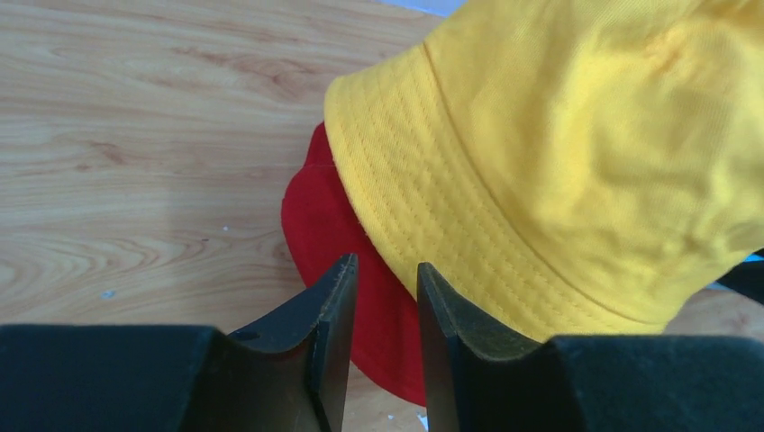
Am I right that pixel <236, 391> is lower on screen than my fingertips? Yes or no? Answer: yes
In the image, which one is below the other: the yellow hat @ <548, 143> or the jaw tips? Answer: the jaw tips
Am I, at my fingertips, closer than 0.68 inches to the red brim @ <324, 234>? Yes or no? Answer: no
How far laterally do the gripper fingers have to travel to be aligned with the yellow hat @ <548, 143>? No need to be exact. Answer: 2 inches to the right
